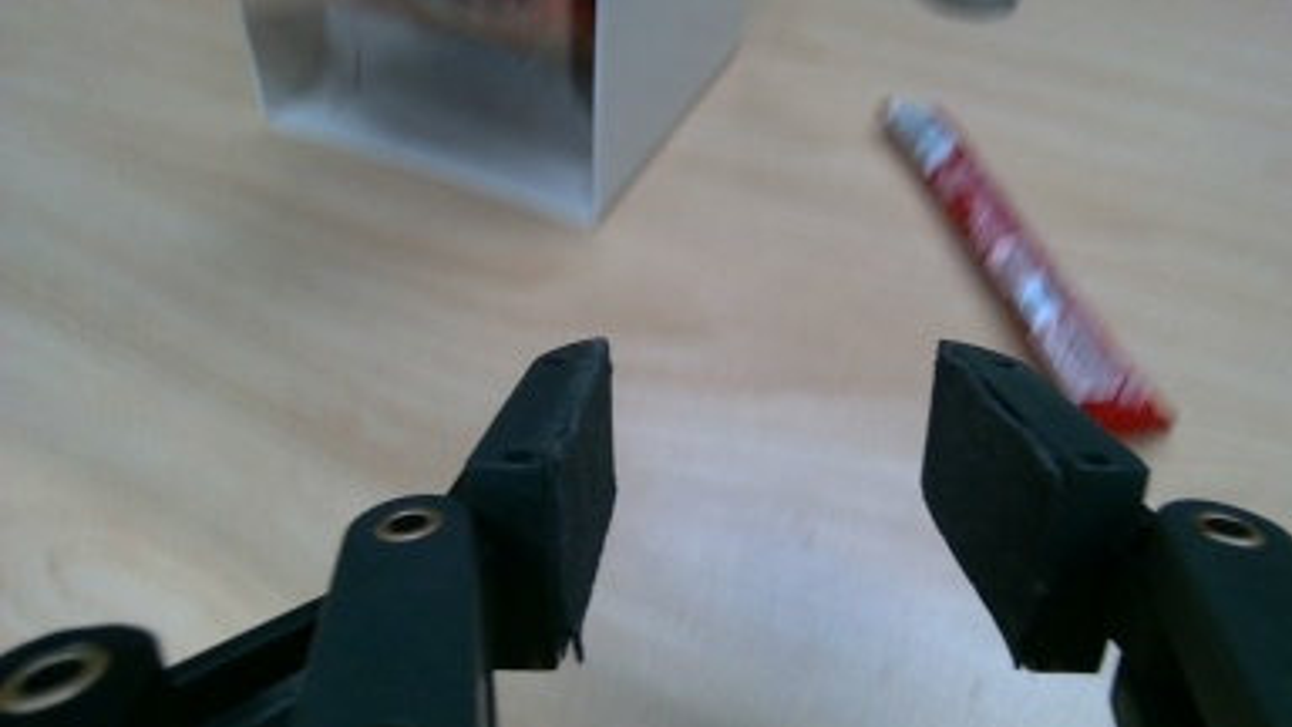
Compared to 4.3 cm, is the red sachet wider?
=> no
